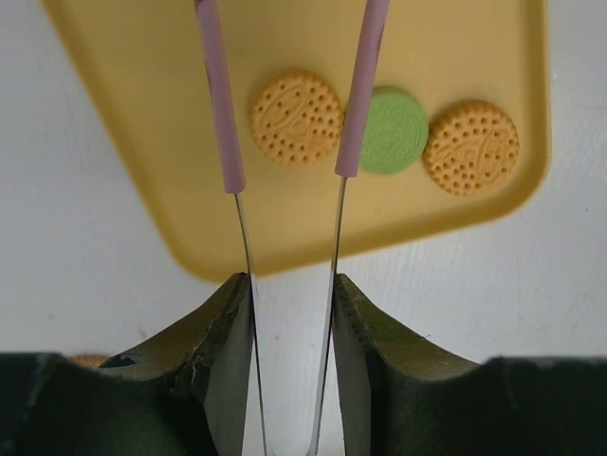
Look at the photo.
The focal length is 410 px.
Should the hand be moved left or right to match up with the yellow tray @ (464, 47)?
Right, as far as I can tell.

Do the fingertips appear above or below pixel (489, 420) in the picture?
The fingertips appear above pixel (489, 420) in the picture.

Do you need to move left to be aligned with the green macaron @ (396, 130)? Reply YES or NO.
NO

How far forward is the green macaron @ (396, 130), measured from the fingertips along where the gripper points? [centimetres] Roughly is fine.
That'd be 10 centimetres.

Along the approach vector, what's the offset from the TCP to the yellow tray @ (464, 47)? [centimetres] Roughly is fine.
Around 12 centimetres forward.

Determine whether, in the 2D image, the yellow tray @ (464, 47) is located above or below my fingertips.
In the 2D image, the yellow tray @ (464, 47) is above the fingertips.

